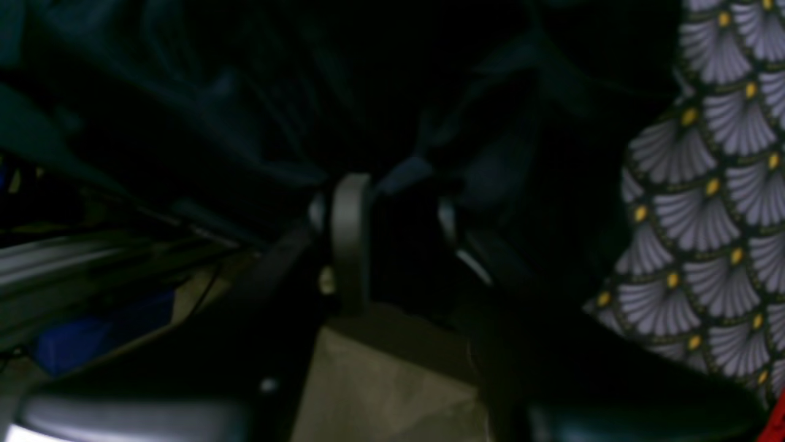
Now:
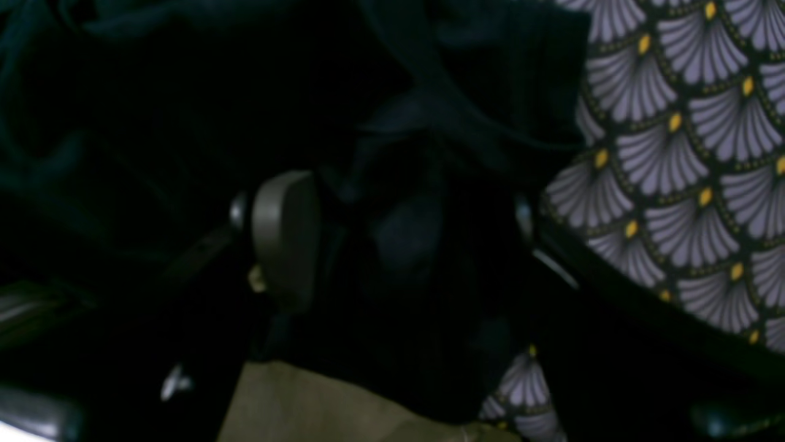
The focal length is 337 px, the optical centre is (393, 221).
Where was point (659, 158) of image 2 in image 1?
[739, 121]
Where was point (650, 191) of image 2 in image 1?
[734, 150]
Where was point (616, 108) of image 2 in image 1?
[704, 71]
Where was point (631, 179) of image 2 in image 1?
[716, 138]
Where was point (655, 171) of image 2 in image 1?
[739, 131]
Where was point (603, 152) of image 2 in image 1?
[691, 111]
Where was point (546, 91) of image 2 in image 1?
[646, 46]
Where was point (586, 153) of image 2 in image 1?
[673, 111]
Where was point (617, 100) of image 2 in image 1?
[705, 63]
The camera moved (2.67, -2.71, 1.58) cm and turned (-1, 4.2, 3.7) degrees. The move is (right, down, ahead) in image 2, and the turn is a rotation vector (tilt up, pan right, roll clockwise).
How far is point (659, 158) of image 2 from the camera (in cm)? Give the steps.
In image 1: (739, 121)
Lens distortion: small
Without the rotation = (739, 121) rotated by (1, -4.2, -3.7) degrees = (687, 101)
Shift in y = 101 - 158 = -57 px
Pixels from centre = 101 - 221 = -120 px
Depth = (focal length · move down - pixels from centre · move ahead) / shift = (337 · (-2.71) - (-120) · 1.58) / (-57) = (-913.27 - (-189.6)) / (-57) = -723.67 / (-57) = 12.7 cm
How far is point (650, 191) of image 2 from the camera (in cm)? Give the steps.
In image 1: (734, 150)
Lens distortion: small
Without the rotation = (734, 150) rotated by (1, -4.2, -3.7) degrees = (684, 129)
Shift in y = 129 - 191 = -62 px
Pixels from centre = 129 - 221 = -92 px
Depth = (focal length · move down - pixels from centre · move ahead) / shift = (337 · (-2.71) - (-92) · 1.58) / (-62) = (-913.27 - (-145.36)) / (-62) = -767.91 / (-62) = 12.4 cm
